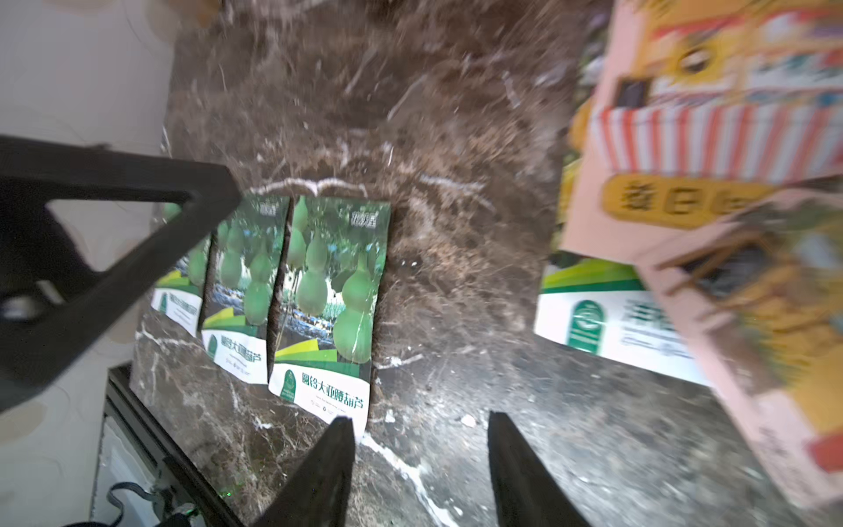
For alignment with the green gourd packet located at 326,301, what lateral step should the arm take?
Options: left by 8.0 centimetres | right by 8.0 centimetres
left by 8.0 centimetres
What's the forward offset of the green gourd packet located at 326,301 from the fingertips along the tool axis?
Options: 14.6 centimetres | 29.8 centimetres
14.6 centimetres
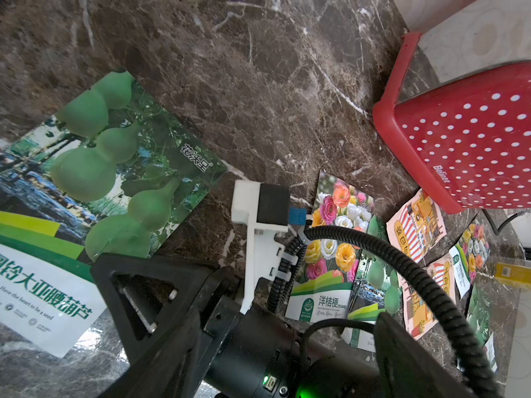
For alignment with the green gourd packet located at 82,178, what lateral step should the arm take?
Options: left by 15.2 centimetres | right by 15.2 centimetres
left by 15.2 centimetres
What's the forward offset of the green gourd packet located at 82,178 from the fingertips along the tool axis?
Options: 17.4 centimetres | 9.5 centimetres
9.5 centimetres
